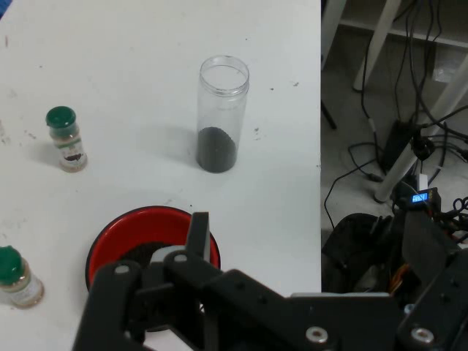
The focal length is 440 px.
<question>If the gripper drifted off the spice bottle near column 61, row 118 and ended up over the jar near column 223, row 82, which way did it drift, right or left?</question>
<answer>right</answer>
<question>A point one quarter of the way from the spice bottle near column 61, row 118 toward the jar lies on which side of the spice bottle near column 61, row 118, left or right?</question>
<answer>right</answer>
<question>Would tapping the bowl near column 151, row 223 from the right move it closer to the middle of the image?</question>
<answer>no</answer>
